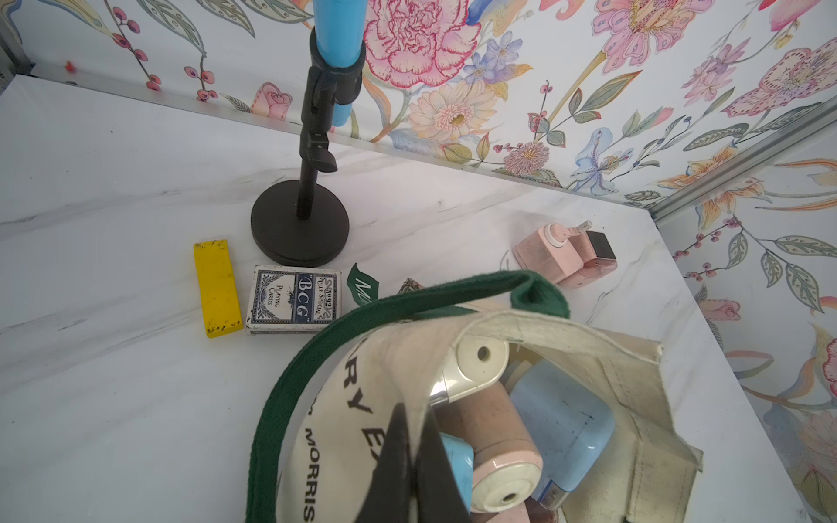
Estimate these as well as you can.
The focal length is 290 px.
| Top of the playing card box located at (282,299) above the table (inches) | 0.7 |
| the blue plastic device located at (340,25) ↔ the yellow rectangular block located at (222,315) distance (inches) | 9.9 |
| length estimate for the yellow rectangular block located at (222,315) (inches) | 3.6 |
